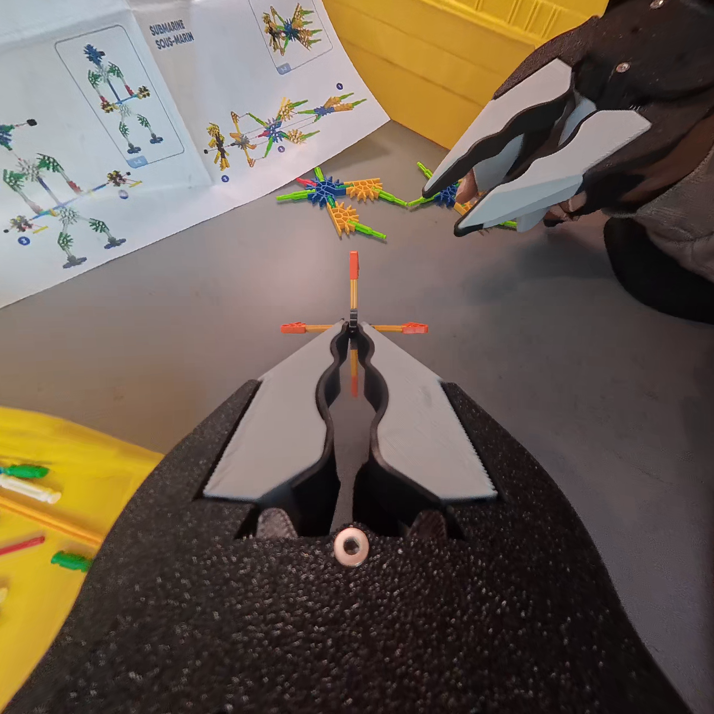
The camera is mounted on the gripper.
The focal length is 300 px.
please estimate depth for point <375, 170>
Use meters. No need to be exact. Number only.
0.31
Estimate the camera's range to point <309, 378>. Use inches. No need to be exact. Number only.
4
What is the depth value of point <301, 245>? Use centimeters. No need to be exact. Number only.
26
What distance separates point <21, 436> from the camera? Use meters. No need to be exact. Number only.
0.10
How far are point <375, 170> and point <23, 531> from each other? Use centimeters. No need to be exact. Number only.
38
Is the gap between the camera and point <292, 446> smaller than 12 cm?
Yep
